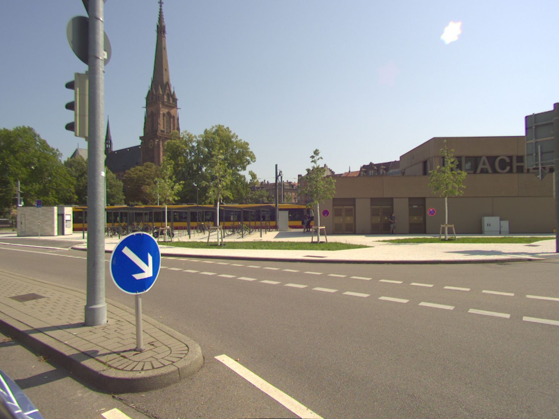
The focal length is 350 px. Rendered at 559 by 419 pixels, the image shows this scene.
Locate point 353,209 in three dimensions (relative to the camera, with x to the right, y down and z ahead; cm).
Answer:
(598, 1, 2812)

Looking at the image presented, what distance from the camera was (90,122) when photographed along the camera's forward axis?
13.9ft

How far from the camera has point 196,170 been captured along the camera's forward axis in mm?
77112

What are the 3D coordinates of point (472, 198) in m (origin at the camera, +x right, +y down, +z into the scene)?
(15.17, -0.84, 27.42)

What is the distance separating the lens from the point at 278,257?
12.5m

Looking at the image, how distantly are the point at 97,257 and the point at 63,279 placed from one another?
5926mm

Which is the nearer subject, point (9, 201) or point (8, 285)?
point (8, 285)

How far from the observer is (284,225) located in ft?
120

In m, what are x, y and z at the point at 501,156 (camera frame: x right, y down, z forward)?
(17.46, -4.05, 27.40)

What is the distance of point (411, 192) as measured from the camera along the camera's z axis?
90.5 feet

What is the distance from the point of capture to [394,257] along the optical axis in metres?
12.6

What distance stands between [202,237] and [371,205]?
47.5 feet

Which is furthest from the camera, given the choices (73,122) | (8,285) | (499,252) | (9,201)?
(9,201)

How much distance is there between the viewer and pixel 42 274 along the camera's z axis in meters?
9.04

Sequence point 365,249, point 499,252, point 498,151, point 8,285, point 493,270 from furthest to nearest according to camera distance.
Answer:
1. point 498,151
2. point 365,249
3. point 499,252
4. point 493,270
5. point 8,285

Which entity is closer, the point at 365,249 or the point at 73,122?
the point at 73,122

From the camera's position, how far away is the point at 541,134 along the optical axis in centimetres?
1558

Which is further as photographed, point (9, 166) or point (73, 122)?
point (9, 166)

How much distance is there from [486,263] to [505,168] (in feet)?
65.5

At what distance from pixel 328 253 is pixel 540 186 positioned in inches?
890

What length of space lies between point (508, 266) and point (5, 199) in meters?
82.8

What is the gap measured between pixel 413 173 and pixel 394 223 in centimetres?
789

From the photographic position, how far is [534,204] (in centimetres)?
2718
